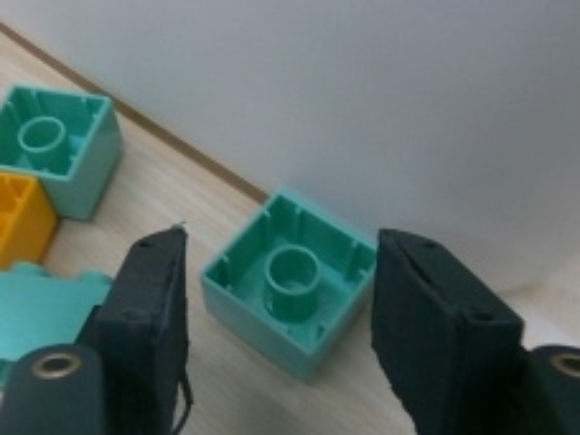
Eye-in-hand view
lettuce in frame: No
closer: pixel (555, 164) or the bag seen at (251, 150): No bag in this image
